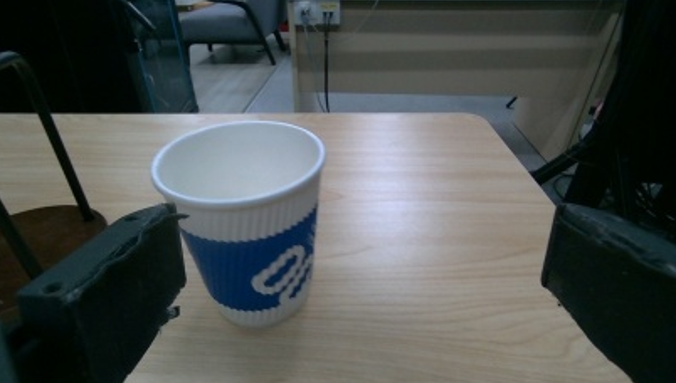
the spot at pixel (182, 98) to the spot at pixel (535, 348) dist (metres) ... 2.05
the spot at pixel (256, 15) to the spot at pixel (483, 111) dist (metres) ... 2.03
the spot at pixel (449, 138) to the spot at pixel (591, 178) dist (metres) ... 1.13
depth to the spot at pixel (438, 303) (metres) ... 0.21
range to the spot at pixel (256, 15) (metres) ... 3.06
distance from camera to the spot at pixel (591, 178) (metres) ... 1.25
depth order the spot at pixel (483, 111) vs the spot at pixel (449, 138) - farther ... spot at pixel (483, 111)
